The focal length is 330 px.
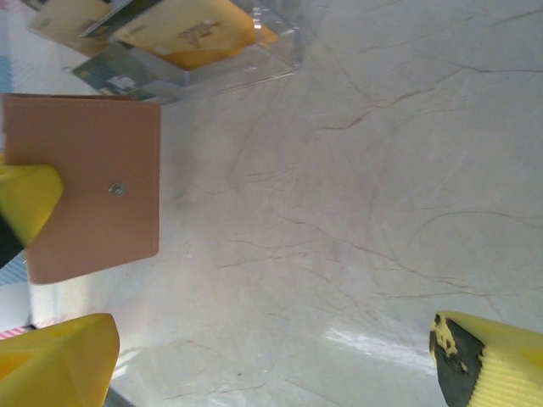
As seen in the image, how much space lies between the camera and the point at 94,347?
0.275 ft

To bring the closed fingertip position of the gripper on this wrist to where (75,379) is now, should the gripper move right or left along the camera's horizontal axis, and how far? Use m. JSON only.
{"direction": "left", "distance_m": 0.046}

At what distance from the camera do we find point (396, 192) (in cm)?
14.5

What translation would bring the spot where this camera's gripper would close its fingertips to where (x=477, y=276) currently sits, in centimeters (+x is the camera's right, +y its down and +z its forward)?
(7.9, -0.7, 3.4)

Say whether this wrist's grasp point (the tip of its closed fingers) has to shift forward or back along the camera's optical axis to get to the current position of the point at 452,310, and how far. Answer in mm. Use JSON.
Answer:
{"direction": "forward", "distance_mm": 40}

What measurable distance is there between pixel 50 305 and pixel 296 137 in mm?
525

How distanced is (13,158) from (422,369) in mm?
216

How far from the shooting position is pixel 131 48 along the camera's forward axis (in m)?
0.210

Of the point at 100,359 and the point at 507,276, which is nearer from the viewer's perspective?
the point at 100,359

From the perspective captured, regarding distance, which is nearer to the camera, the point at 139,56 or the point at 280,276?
the point at 280,276

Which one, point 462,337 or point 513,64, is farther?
point 513,64

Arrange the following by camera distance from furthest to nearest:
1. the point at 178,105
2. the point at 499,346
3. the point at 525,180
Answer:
the point at 178,105, the point at 525,180, the point at 499,346

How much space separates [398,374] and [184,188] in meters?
0.183

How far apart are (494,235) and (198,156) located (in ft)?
0.600

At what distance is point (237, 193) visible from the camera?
214 millimetres

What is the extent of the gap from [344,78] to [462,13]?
0.169 feet

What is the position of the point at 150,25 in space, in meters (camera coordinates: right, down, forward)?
(-0.064, -0.098, 0.181)

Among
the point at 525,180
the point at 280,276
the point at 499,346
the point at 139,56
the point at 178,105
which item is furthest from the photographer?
the point at 178,105

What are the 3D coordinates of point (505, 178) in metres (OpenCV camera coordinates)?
(0.086, -0.009, 0.119)

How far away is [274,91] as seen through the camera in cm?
18.8

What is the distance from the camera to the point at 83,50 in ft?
0.850

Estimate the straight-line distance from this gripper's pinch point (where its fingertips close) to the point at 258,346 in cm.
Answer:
12.9

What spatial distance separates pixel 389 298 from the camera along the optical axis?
0.494 ft

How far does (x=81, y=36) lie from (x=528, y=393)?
11.79 inches

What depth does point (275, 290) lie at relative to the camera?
19.7 cm

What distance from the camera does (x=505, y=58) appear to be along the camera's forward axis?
4.60 inches

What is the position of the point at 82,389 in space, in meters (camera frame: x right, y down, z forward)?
(-0.044, 0.044, 0.079)
